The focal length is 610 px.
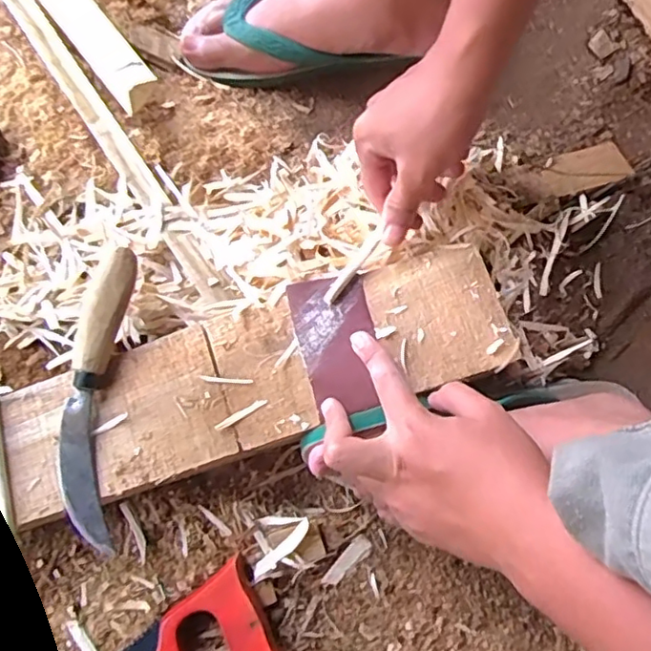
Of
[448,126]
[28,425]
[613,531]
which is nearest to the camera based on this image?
[613,531]

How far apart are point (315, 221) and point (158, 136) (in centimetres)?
14.9

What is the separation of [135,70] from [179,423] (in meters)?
0.26

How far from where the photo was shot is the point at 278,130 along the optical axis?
524 millimetres

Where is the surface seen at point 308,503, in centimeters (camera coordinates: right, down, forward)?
(-1.3, 13.4, 45.6)

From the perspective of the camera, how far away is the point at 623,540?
0.24 meters

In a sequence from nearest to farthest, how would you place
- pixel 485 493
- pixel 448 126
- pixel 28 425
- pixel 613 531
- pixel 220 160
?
pixel 613 531 < pixel 485 493 < pixel 448 126 < pixel 28 425 < pixel 220 160

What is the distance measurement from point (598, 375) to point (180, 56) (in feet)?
1.46

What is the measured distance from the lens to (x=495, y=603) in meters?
0.45

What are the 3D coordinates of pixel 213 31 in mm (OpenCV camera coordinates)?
(-96, -252, 519)

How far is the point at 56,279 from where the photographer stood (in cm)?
46.4

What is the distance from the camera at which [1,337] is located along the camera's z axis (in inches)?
18.54

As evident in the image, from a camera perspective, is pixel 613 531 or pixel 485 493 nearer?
pixel 613 531

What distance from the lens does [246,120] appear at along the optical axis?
522mm

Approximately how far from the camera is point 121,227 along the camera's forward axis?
18.28 inches

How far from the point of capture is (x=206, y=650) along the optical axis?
430 mm

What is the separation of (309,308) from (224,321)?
2.40 inches

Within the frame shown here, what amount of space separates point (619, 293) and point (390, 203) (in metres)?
0.21

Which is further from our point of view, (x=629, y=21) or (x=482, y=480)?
(x=629, y=21)

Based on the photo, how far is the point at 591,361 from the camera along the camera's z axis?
1.607 feet

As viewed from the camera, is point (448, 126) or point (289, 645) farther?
point (289, 645)

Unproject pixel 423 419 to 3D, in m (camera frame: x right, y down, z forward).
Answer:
(0.059, 0.056, 0.364)

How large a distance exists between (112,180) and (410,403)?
11.56 inches
